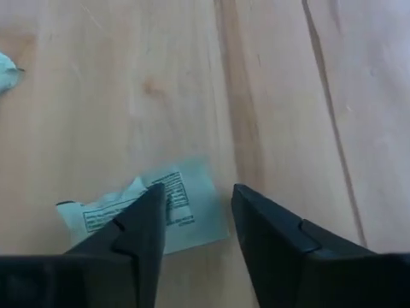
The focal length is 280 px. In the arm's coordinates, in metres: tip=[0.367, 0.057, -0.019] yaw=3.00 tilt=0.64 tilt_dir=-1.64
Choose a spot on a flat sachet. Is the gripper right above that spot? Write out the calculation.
Flat sachet: pixel (185, 205)
Spot straight below the gripper: (205, 199)
Error right in the image ~ -0.007 m
Error up in the image ~ -0.003 m
Image right, in the arm's axes = (cos(yaw), sin(yaw)) = (cos(3.00), sin(3.00)) = (-0.990, 0.141)
Image up, in the arm's axes = (-sin(yaw), cos(yaw)) = (-0.141, -0.990)
Move = error right * image right + error up * image up = -0.007 * (-0.990, 0.141) + (-0.003) * (-0.141, -0.990) = (0.007, 0.002) m
Target = tip + move = (0.367, 0.057) + (0.007, 0.002) = (0.374, 0.059) m
Length of the move = sqrt(0.007**2 + 0.002**2) = 0.007 m
Lined up (within 0.02 m)? 0.007 < 0.02, so yes
